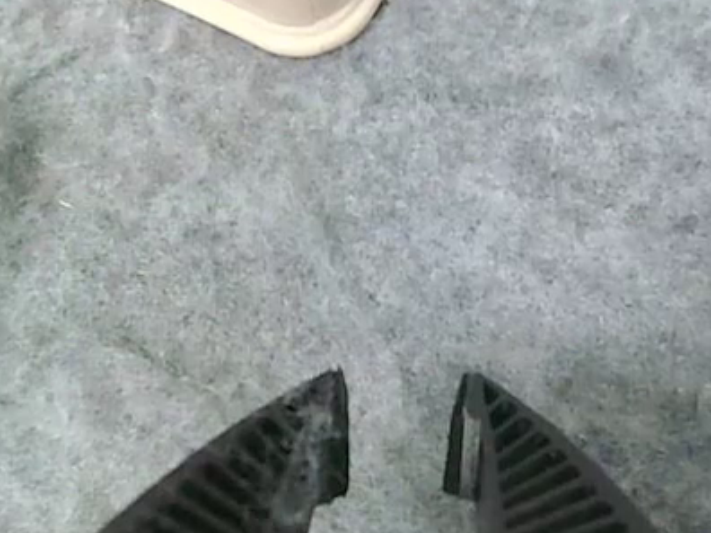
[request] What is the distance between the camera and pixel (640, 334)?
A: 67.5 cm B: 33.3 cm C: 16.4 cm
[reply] C
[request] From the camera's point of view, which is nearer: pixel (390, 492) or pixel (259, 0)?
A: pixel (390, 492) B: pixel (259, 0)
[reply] A
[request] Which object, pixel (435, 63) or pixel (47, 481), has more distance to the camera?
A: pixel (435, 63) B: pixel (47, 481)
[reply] A
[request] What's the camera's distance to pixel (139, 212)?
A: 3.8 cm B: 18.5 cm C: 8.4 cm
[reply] B
